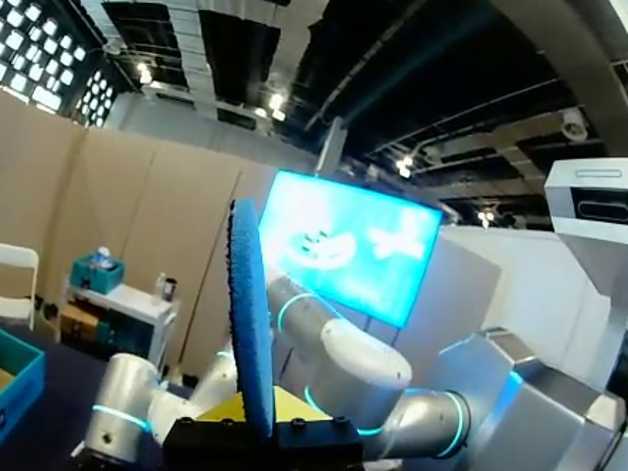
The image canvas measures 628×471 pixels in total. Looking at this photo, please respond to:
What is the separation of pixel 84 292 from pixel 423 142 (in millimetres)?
6469

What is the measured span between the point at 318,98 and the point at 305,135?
1365 mm

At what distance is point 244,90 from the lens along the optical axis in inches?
230.97

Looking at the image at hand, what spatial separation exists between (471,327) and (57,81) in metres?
7.469

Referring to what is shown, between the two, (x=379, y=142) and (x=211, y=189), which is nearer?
(x=211, y=189)

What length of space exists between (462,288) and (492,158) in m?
4.708

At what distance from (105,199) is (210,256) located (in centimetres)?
110.8

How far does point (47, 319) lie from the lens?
6.108 feet

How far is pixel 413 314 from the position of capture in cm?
232.0

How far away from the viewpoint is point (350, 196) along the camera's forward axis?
5.517ft

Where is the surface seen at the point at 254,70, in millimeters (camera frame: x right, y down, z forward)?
(-1005, -3224, 5092)

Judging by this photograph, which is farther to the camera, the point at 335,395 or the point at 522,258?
the point at 522,258

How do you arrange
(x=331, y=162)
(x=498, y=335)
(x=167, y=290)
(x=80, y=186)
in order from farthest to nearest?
(x=331, y=162)
(x=80, y=186)
(x=167, y=290)
(x=498, y=335)

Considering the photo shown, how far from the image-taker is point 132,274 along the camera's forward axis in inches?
82.84

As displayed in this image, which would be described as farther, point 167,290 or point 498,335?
point 167,290

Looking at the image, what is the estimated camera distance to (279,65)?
15.194ft

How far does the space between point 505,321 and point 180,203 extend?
2.807m

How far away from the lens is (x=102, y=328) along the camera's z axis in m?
1.481

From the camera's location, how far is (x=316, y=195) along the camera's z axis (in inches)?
69.44

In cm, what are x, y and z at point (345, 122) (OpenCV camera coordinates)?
(71.9, -240.1, 607.7)

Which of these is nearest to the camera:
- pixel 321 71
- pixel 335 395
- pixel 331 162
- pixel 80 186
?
pixel 335 395

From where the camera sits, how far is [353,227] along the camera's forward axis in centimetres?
165.9

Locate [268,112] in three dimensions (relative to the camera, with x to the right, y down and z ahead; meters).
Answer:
(-0.973, -2.925, 6.641)
